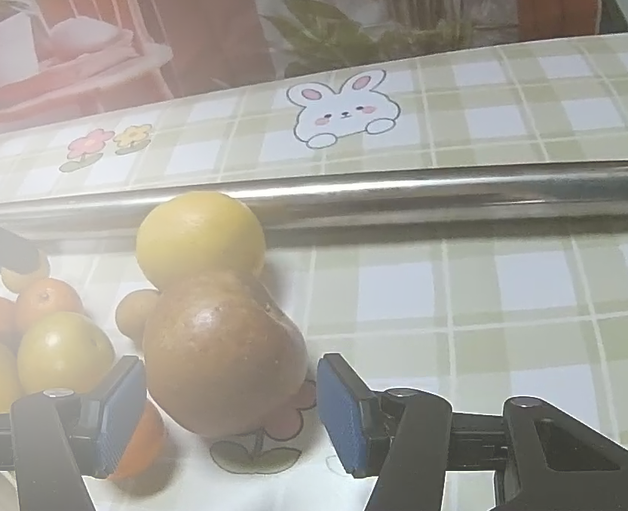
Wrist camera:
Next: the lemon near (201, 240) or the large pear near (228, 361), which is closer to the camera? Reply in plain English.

Depth-wise, of the lemon near (201, 240) and the large pear near (228, 361), the nearer is the large pear.

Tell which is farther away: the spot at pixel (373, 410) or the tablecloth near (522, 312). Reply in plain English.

Seen from the camera, of the spot at pixel (373, 410) and the tablecloth near (522, 312) the further one is the tablecloth near (522, 312).

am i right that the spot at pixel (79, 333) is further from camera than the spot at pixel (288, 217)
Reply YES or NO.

NO

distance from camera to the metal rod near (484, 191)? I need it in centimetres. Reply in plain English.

Looking through the camera, the metal rod near (484, 191) is about 25.5 cm away.

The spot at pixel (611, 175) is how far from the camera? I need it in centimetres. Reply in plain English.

Seen from the camera, the spot at pixel (611, 175) lies at a depth of 24.0 cm.

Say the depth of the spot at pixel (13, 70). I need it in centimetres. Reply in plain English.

The distance between the lens and the spot at pixel (13, 70) is 59.3 cm.

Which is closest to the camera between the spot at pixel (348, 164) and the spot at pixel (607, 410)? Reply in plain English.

Out of the spot at pixel (348, 164) and the spot at pixel (607, 410), closest to the camera is the spot at pixel (607, 410).

